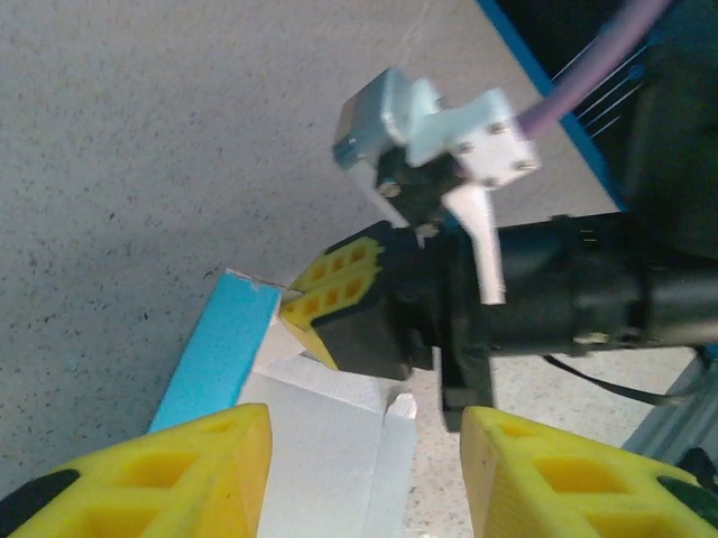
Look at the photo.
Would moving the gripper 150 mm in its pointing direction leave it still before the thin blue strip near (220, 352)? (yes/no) No
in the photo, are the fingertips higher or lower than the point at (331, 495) Higher
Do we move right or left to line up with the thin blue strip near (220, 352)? Left
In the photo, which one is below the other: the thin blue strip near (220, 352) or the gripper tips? The gripper tips
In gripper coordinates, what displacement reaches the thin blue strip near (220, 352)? 58 mm to the left, 36 mm down, 71 mm forward
